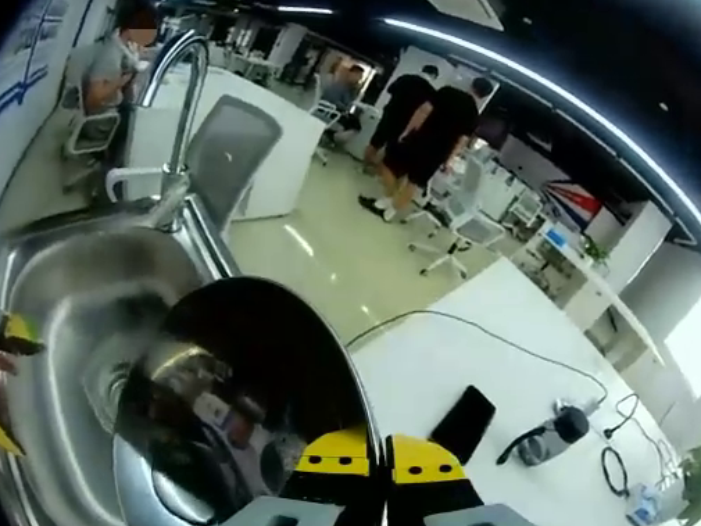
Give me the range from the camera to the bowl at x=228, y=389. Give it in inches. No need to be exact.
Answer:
7
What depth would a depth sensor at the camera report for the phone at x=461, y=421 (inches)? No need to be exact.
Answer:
16
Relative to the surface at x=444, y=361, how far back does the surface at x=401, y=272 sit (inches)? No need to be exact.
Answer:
68
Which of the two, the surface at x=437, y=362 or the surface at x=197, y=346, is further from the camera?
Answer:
surface at x=437, y=362
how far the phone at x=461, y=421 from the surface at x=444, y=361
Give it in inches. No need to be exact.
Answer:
5
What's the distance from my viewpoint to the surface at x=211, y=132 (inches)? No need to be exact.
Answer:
33
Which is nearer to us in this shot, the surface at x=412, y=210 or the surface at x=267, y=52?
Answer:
surface at x=412, y=210
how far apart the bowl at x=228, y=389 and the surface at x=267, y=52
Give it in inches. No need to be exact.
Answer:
261
